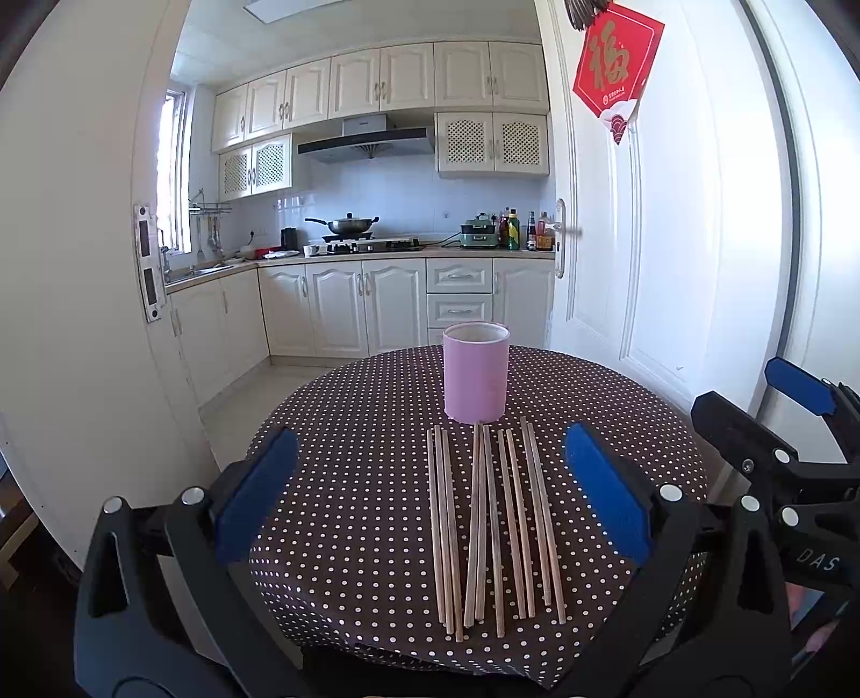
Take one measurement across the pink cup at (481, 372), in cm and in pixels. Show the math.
Real span ≈ 7.3 cm
Endpoints: (444, 372), (507, 372)
Span in pixels = 507 - 444 = 63 px
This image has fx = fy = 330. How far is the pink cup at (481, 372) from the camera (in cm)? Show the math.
Distance = focal length * real span / span in pixels = 330 * 7.3 / 63 = 38.2 cm
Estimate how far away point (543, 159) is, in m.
1.89
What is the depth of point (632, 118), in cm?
48.2
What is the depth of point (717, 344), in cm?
35.8
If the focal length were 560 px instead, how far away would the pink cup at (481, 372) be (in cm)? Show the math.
Distance = focal length * real span / span in pixels = 560 * 7.3 / 63 = 64.9 cm
